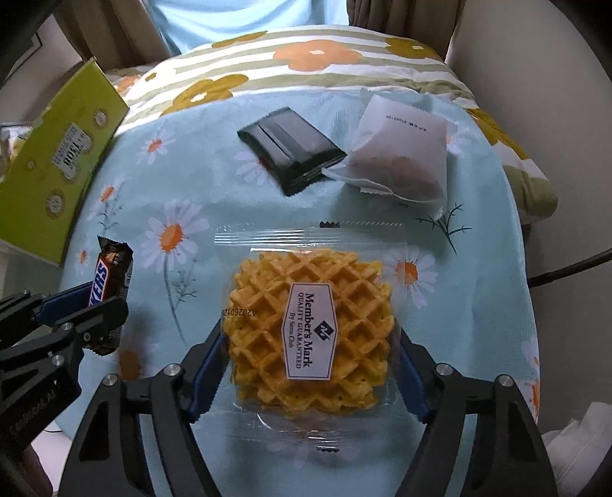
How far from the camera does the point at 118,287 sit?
110 millimetres

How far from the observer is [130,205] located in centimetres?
16.9

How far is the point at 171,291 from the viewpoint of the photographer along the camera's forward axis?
0.14 m

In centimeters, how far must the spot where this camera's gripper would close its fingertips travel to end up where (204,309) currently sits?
6.5

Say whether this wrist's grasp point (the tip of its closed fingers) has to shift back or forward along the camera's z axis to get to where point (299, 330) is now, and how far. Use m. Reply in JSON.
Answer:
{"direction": "back", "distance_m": 0.034}

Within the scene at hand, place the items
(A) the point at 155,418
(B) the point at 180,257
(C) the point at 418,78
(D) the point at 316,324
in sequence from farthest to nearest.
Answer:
(C) the point at 418,78 → (B) the point at 180,257 → (D) the point at 316,324 → (A) the point at 155,418

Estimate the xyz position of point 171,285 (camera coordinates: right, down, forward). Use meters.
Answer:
(-0.091, 0.016, 0.141)

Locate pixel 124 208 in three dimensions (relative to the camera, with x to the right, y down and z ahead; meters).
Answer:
(-0.171, -0.050, 0.169)

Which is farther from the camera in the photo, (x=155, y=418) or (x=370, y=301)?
(x=370, y=301)

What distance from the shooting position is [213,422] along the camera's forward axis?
0.359ft

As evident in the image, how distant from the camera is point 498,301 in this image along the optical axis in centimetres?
11.1

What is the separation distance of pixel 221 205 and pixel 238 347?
10.4cm

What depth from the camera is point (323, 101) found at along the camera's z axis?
190 mm

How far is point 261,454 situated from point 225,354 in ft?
0.23

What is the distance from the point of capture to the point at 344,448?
10.0cm

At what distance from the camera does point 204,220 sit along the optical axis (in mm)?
154

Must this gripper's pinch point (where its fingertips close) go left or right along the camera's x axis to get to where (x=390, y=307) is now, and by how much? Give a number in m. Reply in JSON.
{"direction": "right", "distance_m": 0.038}

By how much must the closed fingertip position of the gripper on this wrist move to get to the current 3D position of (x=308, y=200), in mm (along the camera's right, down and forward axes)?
(1, -77, 22)

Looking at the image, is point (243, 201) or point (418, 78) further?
point (418, 78)

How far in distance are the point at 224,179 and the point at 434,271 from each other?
16.2cm

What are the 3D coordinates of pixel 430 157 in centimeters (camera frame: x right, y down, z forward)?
(7.6, -6.4, 11.9)

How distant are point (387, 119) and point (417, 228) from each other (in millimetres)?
76

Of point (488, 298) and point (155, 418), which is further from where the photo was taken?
point (488, 298)

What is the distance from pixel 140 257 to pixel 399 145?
0.653 feet

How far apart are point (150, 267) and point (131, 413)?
116mm

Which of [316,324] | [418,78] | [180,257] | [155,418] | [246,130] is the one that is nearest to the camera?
[155,418]

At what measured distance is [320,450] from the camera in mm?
100
